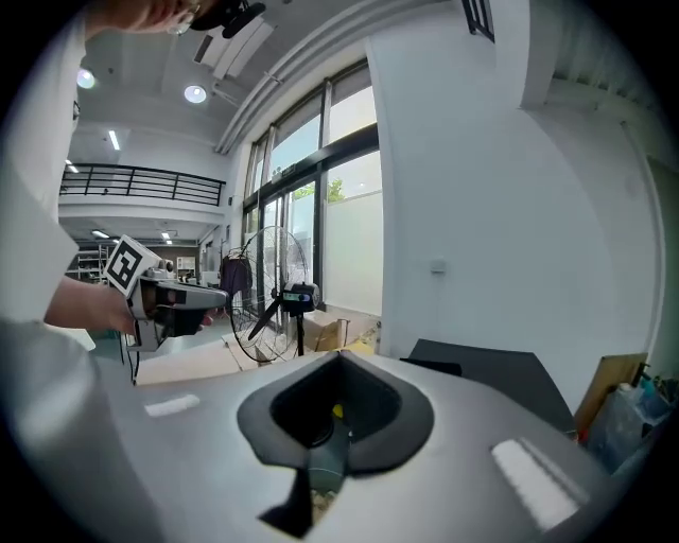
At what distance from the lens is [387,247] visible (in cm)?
108.3

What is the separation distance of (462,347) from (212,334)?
3.209 m

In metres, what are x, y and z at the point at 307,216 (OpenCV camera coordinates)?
(-0.430, -0.727, 2.034)

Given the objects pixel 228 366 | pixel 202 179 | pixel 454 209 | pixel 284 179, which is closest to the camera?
pixel 454 209

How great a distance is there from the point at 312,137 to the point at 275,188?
100.3 centimetres

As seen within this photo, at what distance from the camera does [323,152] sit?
1.699 meters

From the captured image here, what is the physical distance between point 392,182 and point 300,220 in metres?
1.427

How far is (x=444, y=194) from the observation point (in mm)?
828

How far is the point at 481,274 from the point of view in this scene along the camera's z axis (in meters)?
0.728

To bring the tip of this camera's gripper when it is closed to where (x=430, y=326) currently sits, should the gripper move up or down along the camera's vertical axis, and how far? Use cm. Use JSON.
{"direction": "down", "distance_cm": 29.3}

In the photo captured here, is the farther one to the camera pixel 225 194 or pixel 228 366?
pixel 225 194

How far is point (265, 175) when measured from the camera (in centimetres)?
271.4

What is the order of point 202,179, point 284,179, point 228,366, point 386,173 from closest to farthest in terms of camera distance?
point 386,173, point 228,366, point 284,179, point 202,179

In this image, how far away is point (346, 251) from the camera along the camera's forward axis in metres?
1.674

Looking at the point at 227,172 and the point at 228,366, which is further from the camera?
the point at 227,172

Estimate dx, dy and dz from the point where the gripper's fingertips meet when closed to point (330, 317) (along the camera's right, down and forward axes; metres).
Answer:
(-0.081, 0.388, 1.401)

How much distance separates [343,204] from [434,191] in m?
1.016

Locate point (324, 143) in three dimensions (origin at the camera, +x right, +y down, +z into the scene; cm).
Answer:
(-19.9, -164.6, 173.3)

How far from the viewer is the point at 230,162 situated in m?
3.537

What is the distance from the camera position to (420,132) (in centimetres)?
85.0

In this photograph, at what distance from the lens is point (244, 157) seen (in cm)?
313.6

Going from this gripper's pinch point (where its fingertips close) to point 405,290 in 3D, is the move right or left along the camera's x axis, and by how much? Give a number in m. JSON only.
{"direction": "right", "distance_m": 0.445}

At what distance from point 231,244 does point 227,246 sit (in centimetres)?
27.7

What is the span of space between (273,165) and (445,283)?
3342mm

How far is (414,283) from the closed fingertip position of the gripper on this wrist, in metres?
1.001

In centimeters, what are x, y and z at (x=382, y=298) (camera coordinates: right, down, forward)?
(30.6, 19.2, 111.9)

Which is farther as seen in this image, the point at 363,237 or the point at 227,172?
the point at 227,172
